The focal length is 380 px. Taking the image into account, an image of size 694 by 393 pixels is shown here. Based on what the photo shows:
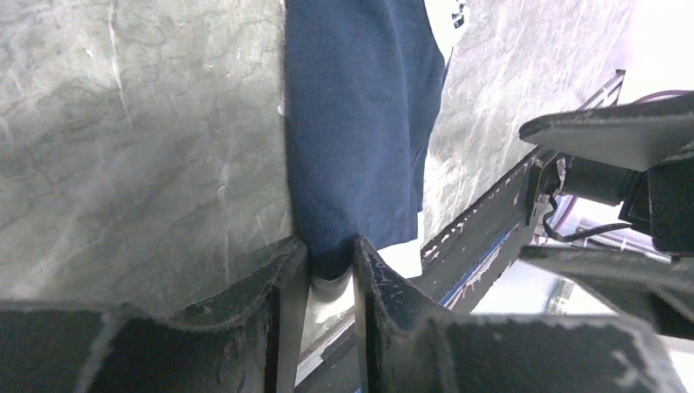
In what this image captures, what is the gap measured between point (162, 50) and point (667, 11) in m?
0.692

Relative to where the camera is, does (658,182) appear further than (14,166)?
Yes

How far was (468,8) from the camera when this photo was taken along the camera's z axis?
19.1 cm

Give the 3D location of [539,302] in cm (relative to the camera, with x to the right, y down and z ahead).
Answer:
(33.7, 18.6, 65.8)

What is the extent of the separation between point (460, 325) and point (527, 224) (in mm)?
403

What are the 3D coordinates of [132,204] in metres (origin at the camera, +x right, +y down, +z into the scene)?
(-0.056, 0.002, 0.097)

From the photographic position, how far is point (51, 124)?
80 millimetres

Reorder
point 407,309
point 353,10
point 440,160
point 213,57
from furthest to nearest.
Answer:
point 440,160 → point 353,10 → point 213,57 → point 407,309

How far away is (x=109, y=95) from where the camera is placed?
86mm

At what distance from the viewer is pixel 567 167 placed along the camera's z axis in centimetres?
40.6

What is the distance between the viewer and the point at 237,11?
0.336 feet

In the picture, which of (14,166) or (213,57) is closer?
(14,166)

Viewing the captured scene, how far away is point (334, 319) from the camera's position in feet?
0.612

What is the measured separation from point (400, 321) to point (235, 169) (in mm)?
74

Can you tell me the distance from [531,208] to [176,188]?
36.1 centimetres

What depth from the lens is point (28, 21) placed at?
0.236 feet

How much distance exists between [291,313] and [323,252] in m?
0.033

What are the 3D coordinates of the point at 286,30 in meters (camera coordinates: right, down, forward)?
(-0.019, -0.051, 0.114)

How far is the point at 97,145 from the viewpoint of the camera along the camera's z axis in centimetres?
8.7

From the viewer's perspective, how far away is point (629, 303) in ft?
0.482

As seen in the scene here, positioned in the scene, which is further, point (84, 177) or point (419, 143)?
point (419, 143)

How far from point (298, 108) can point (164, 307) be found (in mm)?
75

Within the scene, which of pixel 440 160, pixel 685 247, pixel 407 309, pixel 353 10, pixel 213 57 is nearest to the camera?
pixel 407 309
